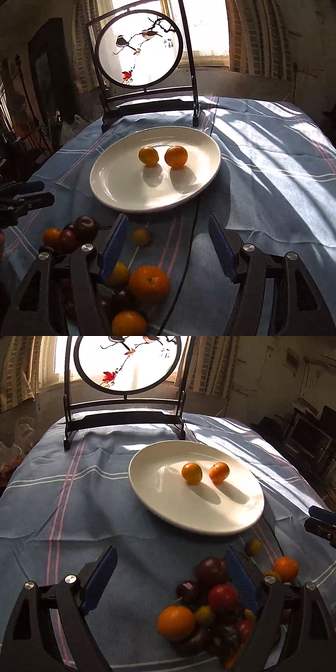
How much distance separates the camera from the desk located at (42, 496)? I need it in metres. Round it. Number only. 0.22
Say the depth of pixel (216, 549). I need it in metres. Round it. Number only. 0.21
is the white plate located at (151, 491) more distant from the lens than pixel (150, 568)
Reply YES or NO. YES
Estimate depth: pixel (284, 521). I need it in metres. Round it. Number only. 0.27
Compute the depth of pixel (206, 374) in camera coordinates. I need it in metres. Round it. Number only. 0.75
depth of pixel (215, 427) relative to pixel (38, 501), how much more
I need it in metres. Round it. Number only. 0.39
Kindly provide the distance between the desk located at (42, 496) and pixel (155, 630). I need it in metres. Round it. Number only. 0.28
